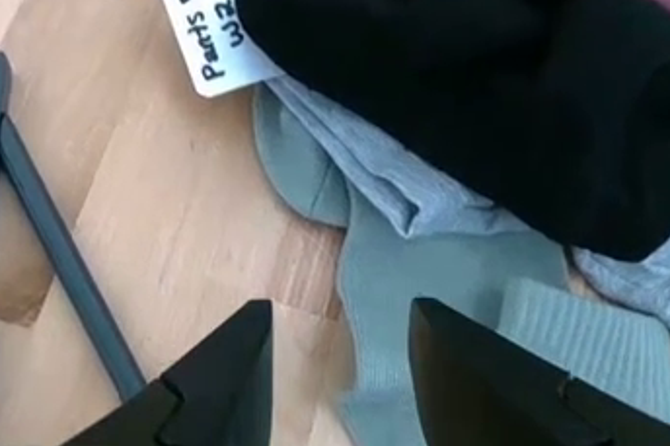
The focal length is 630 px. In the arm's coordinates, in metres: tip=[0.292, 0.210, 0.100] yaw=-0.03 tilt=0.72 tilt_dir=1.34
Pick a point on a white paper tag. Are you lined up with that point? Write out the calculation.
White paper tag: pixel (207, 20)
Going straight down, the gripper lands at: (253, 381)
Offset right in the image ≈ -0.021 m
Offset up in the image ≈ 0.118 m
Image right, in the arm's axes = (cos(yaw), sin(yaw)) = (cos(-0.03), sin(-0.03)) = (1.000, -0.030)
Image up, in the arm's axes = (-sin(yaw), cos(yaw)) = (0.030, 1.000)
Move = offset right * image right + offset up * image up = -0.021 * (1.000, -0.030) + 0.118 * (0.030, 1.000) = (-0.017, 0.119) m
Goal = tip + move = (0.292, 0.210) + (-0.017, 0.119) = (0.275, 0.329) m
Distance to move = sqrt((-0.017)^2 + 0.119^2) = 0.120 m
Lined up (within 0.02 m)? 0.120 >= 0.02, so no
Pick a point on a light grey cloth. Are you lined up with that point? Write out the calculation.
Light grey cloth: pixel (433, 269)
Going straight down, the gripper lands at: (253, 381)
Offset right in the image ≈ 0.064 m
Offset up in the image ≈ 0.039 m
Image right, in the arm's axes = (cos(yaw), sin(yaw)) = (cos(-0.03), sin(-0.03)) = (1.000, -0.030)
Image up, in the arm's axes = (-sin(yaw), cos(yaw)) = (0.030, 1.000)
Move = offset right * image right + offset up * image up = 0.064 * (1.000, -0.030) + 0.039 * (0.030, 1.000) = (0.065, 0.037) m
Goal = tip + move = (0.292, 0.210) + (0.065, 0.037) = (0.357, 0.247) m
Distance to move = sqrt(0.065^2 + 0.037^2) = 0.075 m
Lined up (within 0.02 m)? 0.075 >= 0.02, so no
